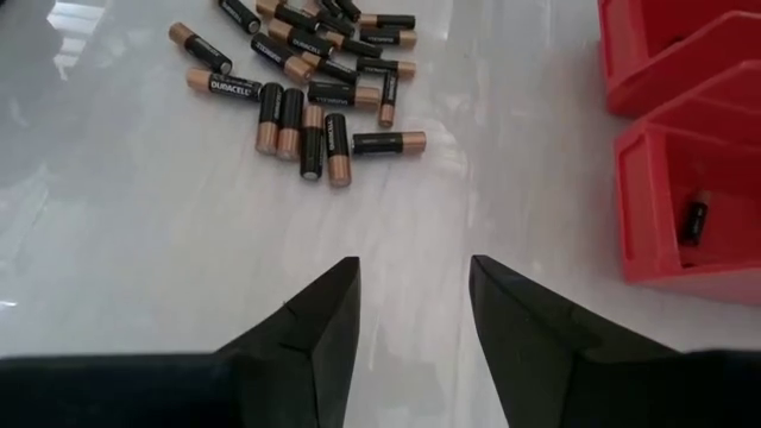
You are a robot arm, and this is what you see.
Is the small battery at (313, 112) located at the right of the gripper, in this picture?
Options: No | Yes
No
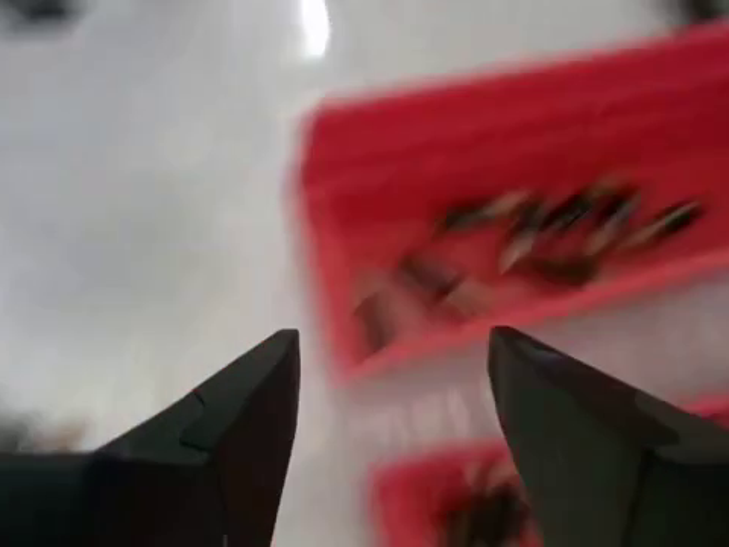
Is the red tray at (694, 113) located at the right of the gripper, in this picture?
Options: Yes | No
Yes
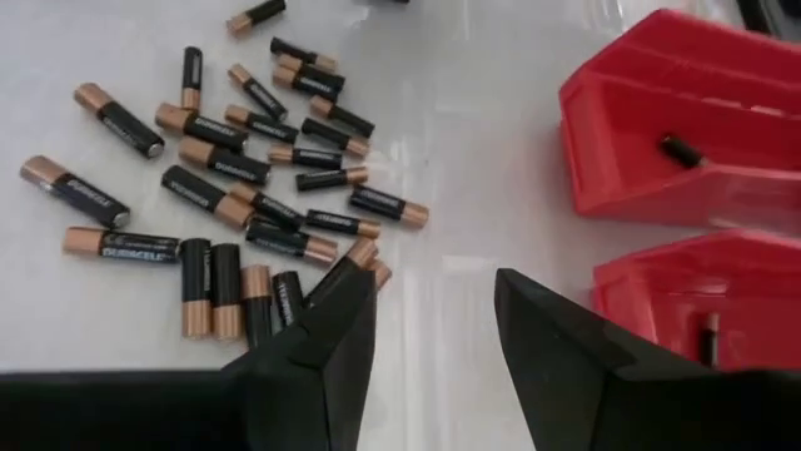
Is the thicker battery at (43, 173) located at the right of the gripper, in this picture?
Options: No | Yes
No
